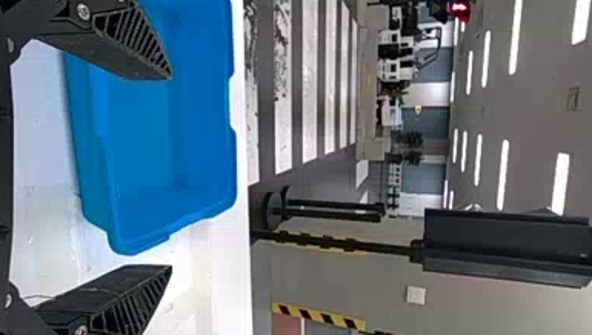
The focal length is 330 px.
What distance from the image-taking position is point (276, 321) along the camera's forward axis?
9.811ft

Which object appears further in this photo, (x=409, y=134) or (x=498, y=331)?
(x=409, y=134)

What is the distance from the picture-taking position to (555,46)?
4.124 m

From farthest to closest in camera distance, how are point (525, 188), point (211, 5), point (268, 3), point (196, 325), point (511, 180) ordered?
point (511, 180)
point (525, 188)
point (268, 3)
point (196, 325)
point (211, 5)

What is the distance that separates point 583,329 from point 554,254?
1096 millimetres

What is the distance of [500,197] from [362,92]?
131.70 inches

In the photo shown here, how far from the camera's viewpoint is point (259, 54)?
2457 millimetres

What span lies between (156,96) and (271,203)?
2336mm

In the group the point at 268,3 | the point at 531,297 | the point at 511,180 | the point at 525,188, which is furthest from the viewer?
the point at 511,180

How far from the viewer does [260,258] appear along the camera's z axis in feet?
8.620

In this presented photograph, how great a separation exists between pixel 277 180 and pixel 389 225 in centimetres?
105.1

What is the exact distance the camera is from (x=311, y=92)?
12.279ft

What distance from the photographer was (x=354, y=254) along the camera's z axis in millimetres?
2568

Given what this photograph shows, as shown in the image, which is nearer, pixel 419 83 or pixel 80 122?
pixel 80 122

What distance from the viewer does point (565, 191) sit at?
11.961 feet

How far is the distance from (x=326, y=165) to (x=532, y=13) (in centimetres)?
382.0

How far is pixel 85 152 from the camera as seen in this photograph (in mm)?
330

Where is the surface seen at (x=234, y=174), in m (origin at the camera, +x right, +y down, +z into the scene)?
(-0.097, 0.011, 0.524)

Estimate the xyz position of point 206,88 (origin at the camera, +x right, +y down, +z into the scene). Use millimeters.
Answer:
(-135, -120, 503)

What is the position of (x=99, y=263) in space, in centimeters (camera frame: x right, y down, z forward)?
(-22.9, 11.2, 37.9)

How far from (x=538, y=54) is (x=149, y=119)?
222.99 inches

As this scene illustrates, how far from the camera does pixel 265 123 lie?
2.614m

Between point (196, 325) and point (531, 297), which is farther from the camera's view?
point (531, 297)
